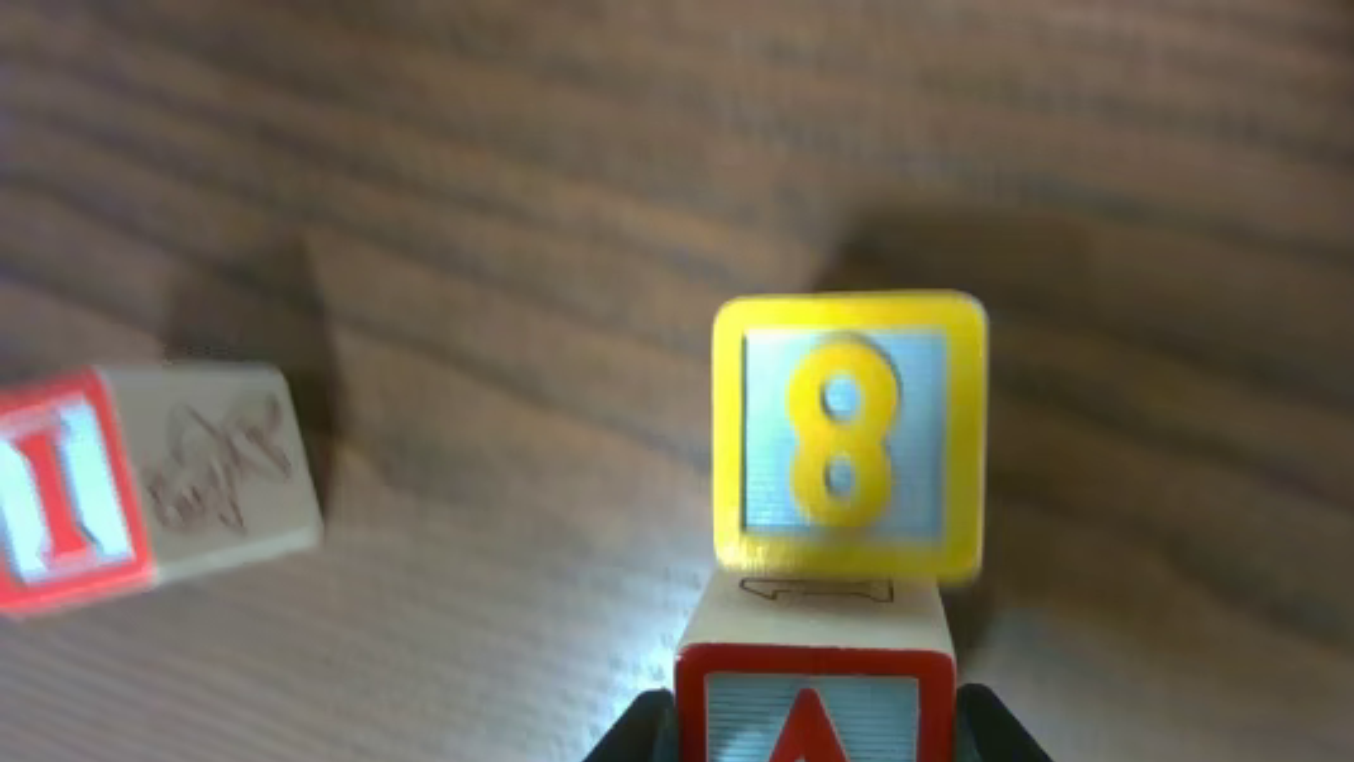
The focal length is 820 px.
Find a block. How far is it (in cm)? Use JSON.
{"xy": [846, 368], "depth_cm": 8.7}
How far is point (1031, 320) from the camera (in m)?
0.112
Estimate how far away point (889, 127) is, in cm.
11.4
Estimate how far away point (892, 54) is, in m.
0.113
